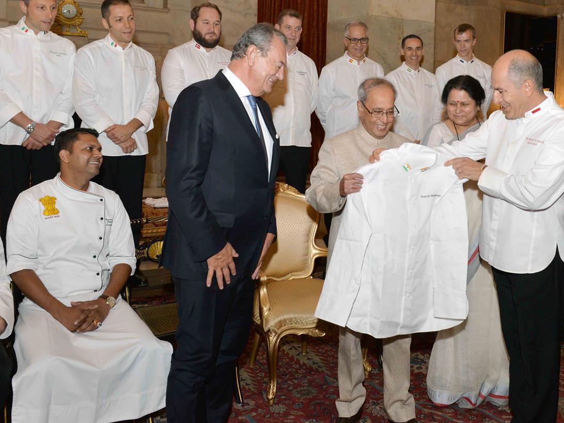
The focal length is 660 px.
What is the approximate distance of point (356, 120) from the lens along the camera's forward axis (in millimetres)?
5488

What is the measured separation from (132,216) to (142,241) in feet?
2.74

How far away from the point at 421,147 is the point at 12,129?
8.38ft

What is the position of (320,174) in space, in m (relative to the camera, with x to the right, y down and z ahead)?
(0.18, -0.17, 3.08)

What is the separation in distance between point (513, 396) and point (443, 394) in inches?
22.0

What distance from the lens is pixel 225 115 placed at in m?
2.50

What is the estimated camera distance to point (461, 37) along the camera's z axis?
5.71 meters

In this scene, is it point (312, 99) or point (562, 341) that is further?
point (312, 99)

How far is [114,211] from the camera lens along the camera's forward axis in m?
3.30

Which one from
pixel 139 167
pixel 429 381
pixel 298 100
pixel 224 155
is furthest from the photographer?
pixel 298 100

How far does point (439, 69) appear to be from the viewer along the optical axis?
5.89m

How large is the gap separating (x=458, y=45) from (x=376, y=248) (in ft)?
11.5

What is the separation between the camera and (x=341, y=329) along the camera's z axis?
309cm

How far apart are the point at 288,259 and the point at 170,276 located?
0.87 metres

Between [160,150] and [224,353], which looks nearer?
[224,353]

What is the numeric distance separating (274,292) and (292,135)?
1.78 metres

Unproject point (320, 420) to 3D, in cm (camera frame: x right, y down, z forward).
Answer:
(19, 103, 325)

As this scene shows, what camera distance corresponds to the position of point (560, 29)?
12.0 meters

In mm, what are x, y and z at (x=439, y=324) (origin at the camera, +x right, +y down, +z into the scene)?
(720, 520, 2990)

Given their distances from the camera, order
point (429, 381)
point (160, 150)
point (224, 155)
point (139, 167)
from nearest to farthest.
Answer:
point (224, 155), point (429, 381), point (139, 167), point (160, 150)

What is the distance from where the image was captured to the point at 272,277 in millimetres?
3955

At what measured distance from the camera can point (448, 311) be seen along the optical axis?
2.95 metres

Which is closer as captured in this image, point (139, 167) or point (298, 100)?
point (139, 167)
